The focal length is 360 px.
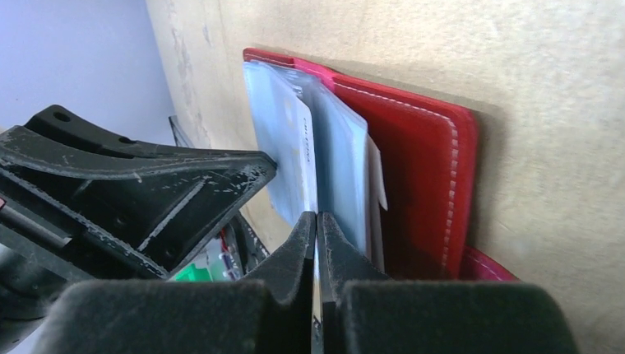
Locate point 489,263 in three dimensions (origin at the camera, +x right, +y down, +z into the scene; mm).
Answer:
(48, 24, 95)

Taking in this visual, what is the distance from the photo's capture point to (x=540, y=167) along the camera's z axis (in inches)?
2.98

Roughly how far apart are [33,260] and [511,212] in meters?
0.195

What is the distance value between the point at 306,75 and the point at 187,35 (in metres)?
0.258

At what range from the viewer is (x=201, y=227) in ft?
0.633

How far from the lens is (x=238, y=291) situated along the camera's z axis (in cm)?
3.3

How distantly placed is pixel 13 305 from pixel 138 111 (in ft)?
1.695

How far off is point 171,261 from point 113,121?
542mm

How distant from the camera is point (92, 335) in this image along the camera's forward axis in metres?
0.031

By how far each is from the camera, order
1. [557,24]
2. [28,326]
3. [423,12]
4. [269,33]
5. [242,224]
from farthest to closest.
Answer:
[242,224]
[28,326]
[269,33]
[423,12]
[557,24]

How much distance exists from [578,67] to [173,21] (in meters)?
0.418

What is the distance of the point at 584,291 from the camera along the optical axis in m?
0.075

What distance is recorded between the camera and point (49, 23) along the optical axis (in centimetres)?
54.0

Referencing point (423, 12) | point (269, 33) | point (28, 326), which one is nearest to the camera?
point (423, 12)

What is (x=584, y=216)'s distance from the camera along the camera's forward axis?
0.231 ft

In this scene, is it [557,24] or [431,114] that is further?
[431,114]

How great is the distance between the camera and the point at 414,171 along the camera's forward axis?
107 millimetres

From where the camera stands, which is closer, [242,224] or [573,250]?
[573,250]

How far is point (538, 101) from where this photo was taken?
7.2 cm

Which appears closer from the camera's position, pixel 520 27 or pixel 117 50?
pixel 520 27

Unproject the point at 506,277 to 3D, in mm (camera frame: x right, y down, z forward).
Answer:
(51, 26, 91)

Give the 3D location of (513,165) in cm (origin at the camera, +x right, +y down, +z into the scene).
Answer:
(4.7, -0.3, 8.1)

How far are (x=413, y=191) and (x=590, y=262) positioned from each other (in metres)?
0.049
